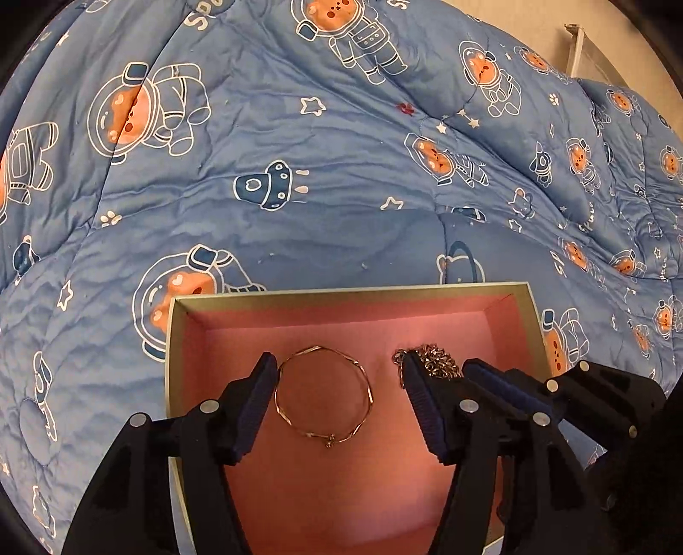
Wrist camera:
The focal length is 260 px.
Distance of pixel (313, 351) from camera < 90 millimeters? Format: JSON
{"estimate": false}
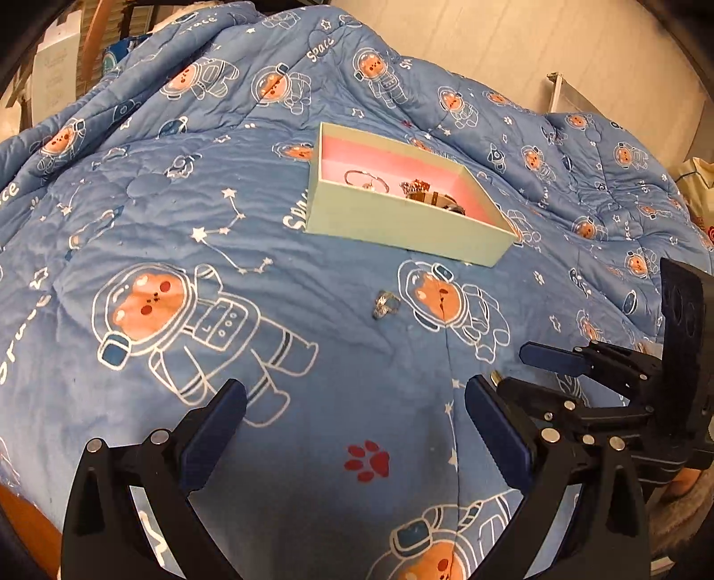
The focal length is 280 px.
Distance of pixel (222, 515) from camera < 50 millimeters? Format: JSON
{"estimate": false}
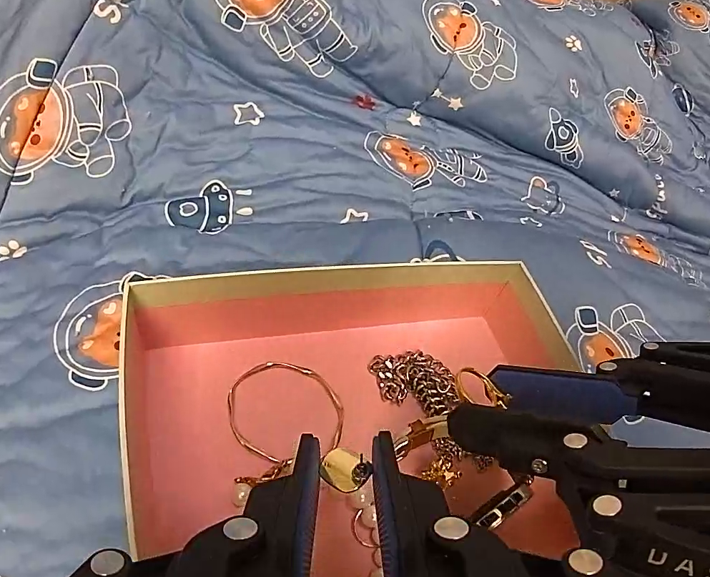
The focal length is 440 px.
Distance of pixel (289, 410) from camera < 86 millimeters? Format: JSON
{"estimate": false}
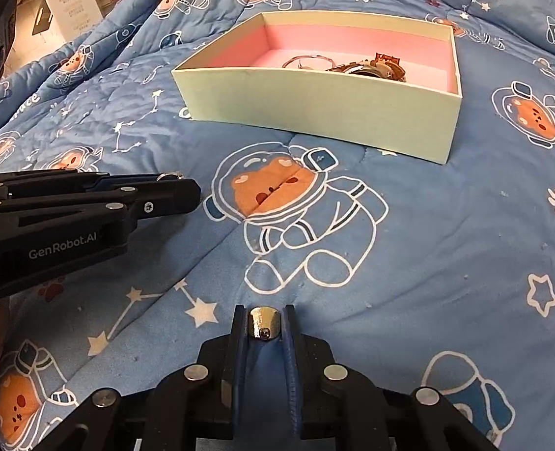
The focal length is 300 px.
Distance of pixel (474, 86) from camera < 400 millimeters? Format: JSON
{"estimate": true}
